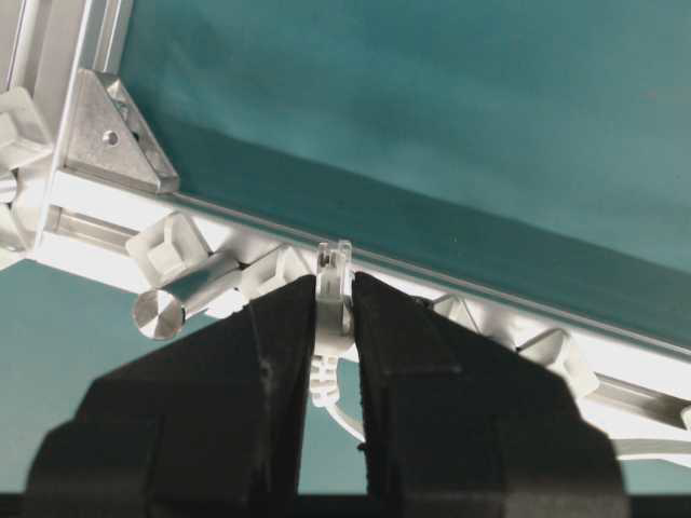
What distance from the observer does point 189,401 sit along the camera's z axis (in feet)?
0.26

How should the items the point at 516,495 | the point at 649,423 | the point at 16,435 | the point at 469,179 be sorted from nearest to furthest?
the point at 516,495 < the point at 649,423 < the point at 469,179 < the point at 16,435

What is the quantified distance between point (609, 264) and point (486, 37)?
81 mm

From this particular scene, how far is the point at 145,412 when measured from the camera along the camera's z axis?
0.252 ft

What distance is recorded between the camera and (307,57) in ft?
0.73

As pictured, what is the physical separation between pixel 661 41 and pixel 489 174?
6.3cm

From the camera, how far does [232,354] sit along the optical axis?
9.4 cm

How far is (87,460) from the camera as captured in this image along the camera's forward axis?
0.07m

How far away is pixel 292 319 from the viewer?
114mm

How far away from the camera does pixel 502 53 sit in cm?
21.5

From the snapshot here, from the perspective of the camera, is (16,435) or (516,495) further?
(16,435)

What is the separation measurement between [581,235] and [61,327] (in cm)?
17.7

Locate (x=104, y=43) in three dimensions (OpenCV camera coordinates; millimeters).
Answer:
(-72, -68, 212)

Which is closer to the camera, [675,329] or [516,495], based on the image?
[516,495]

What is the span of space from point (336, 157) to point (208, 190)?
43mm

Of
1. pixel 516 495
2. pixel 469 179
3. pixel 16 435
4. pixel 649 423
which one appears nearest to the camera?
pixel 516 495

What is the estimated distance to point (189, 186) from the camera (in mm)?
231

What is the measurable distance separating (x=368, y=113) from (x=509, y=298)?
0.07m

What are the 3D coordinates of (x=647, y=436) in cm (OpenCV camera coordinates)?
(8.6, 4.7, 19.8)

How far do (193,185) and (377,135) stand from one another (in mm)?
62

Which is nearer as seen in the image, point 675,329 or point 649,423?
point 649,423

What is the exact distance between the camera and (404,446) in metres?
0.07

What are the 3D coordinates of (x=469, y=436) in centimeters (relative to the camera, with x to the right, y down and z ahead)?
(1.4, 1.8, 7.5)
